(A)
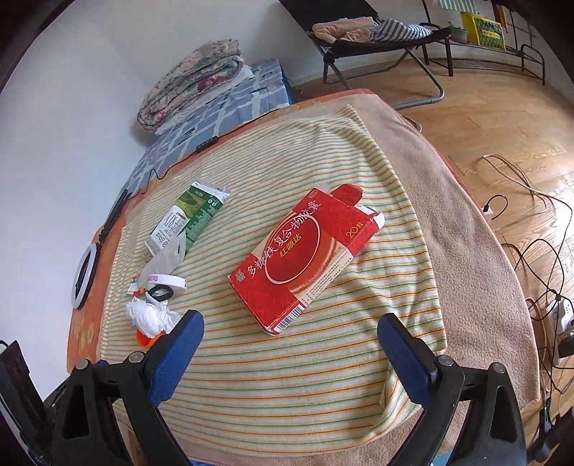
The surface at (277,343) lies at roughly 187 mm from the camera.
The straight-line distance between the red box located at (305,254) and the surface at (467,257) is 156 mm.
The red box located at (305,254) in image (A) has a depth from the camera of 196 mm.
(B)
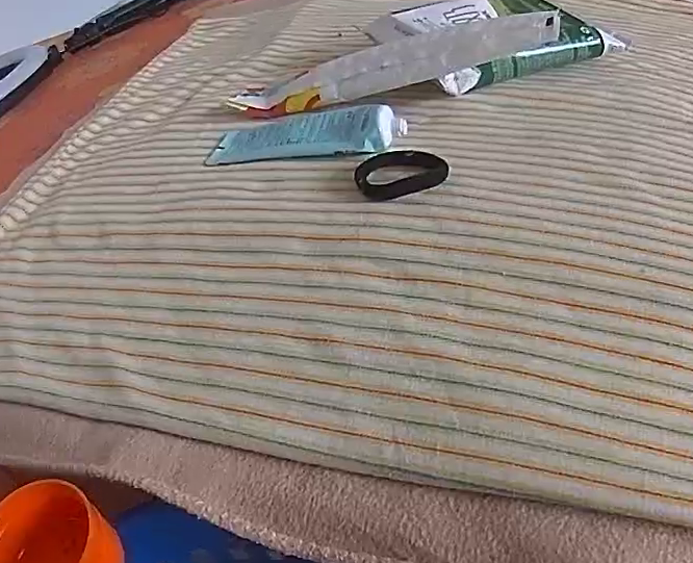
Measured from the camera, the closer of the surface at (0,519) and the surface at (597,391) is the surface at (0,519).
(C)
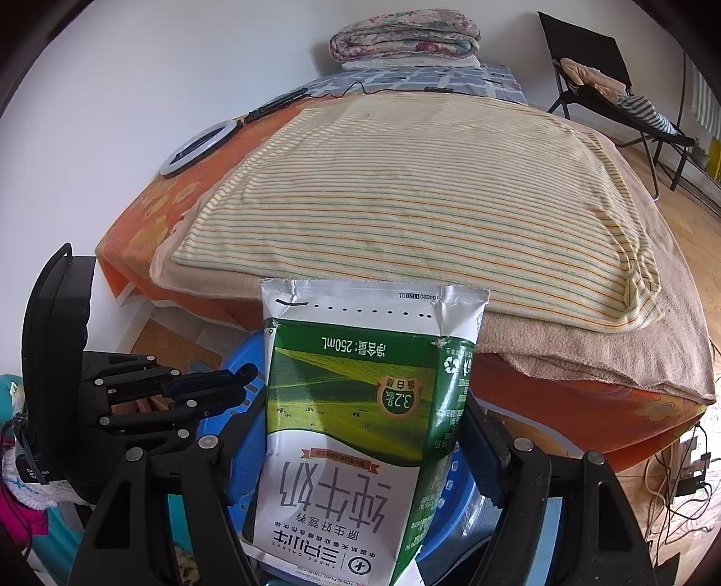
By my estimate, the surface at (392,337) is 94 mm from the camera.
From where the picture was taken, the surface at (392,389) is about 91 mm away.
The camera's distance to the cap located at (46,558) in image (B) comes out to 170 mm.
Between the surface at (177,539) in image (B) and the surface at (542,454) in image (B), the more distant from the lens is the surface at (177,539) in image (B).
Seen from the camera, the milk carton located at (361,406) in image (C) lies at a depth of 92 mm.
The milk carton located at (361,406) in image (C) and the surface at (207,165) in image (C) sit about 618 mm from each other.
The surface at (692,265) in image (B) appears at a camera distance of 228 mm.
